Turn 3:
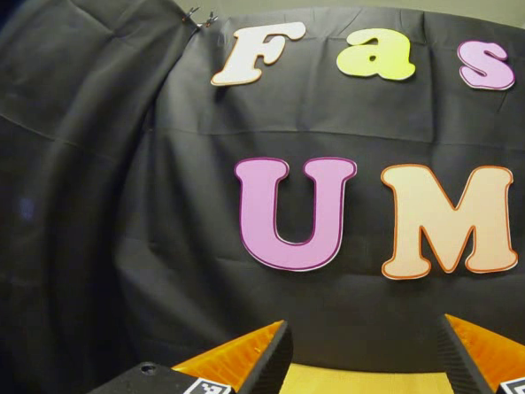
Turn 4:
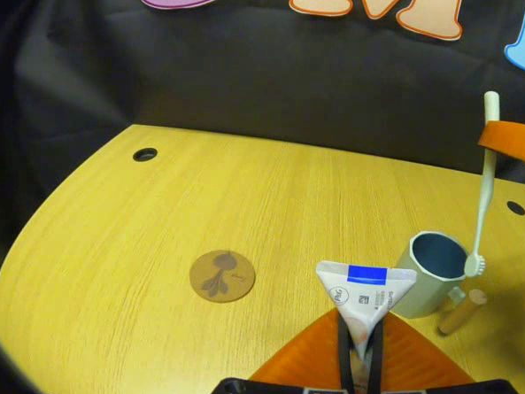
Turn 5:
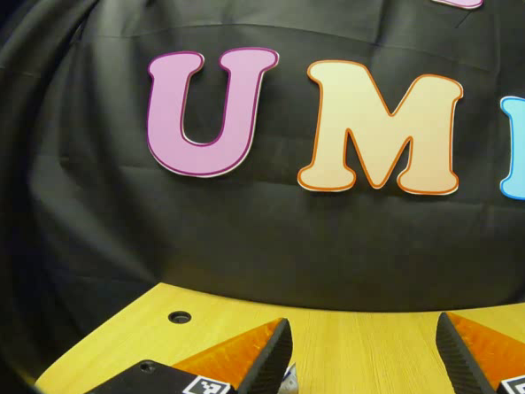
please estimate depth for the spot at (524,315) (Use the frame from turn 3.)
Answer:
40.7 centimetres
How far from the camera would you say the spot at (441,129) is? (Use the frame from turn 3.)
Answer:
59.0 centimetres
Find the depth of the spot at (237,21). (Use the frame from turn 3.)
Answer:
98.5 centimetres
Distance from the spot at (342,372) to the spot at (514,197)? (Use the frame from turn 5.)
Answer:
58.2 centimetres
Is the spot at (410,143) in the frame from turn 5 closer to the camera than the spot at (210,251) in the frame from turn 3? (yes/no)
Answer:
yes
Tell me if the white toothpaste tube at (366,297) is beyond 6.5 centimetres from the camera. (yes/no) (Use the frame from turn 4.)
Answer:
yes
